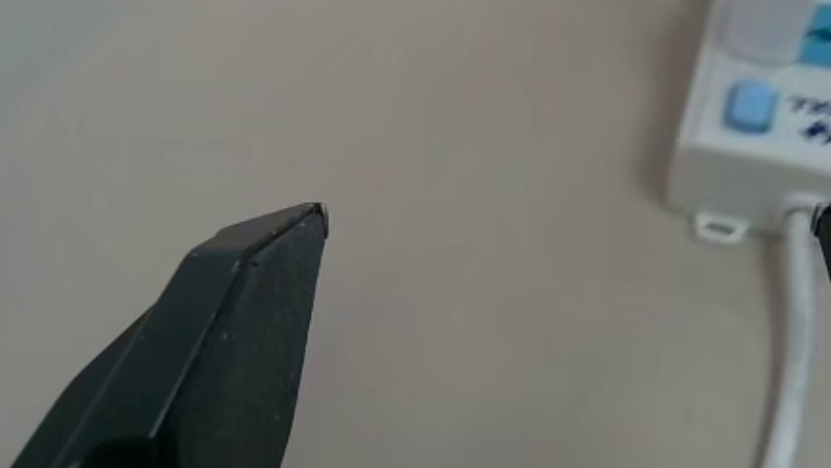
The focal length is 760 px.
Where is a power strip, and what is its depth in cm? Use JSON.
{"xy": [770, 130], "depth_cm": 21.4}
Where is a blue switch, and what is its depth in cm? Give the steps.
Pixel: (749, 100)
Opposite edges: (726, 100), (772, 111)
Size in the image = √((772 - 726)² + (111 - 100)²) = 47 px
Real size ≈ 1.3 cm
Depth = focal length · real size / size in the image = 760 · 1.3 / 47 = 21.0 cm
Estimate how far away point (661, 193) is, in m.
0.251
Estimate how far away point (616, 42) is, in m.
0.297
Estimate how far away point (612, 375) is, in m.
0.211
